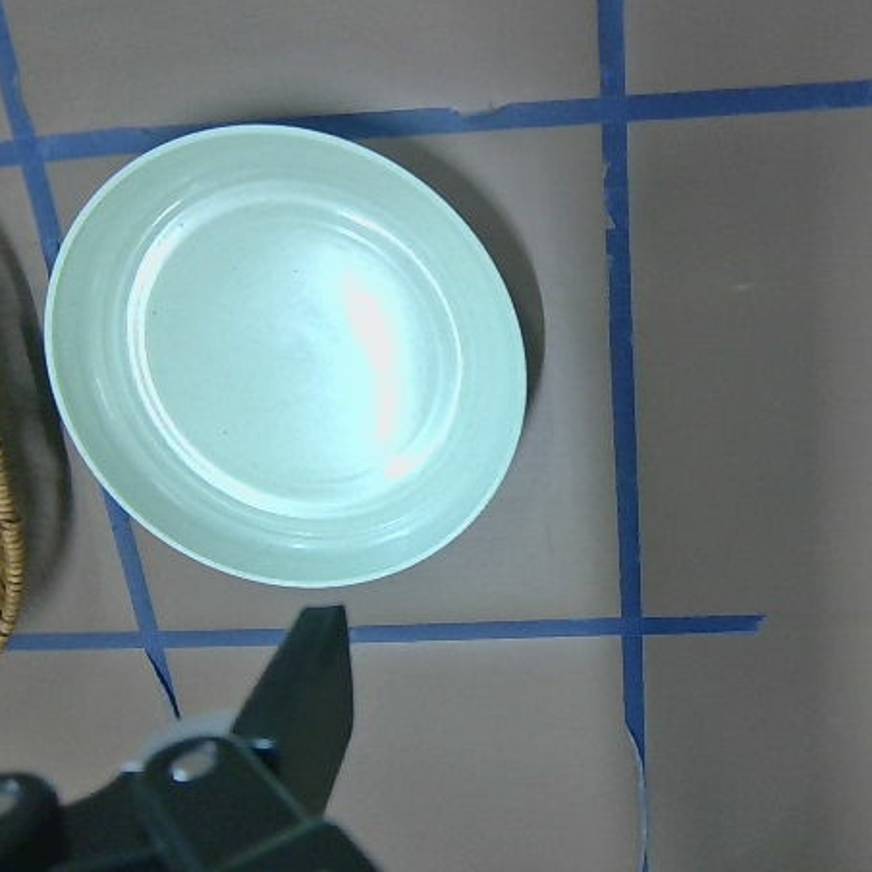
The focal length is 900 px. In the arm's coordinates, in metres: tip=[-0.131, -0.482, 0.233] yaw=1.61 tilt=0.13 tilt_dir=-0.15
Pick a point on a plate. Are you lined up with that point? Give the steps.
Plate: at (282, 336)
Going straight down, the gripper lands at: (604, 319)
Gap right in the picture ≈ -0.136 m
Gap up in the picture ≈ -0.006 m
Picture right, in the arm's axes = (cos(yaw), sin(yaw)) = (cos(1.61), sin(1.61)) = (-0.039, 0.999)
Picture up, in the arm's axes = (-sin(yaw), cos(yaw)) = (-0.999, -0.039)
Move = gap right × picture right + gap up × picture up = -0.136 × (-0.039, 0.999) + (-0.006) × (-0.999, -0.039) = (0.011, -0.136) m
Target = tip + move = (-0.131, -0.482) + (0.011, -0.136) = (-0.120, -0.618) m
Distance to move = √(0.011² + (-0.136)²) = 0.136 m
Lined up (within 0.02 m)? 0.136 ≥ 0.02, so no
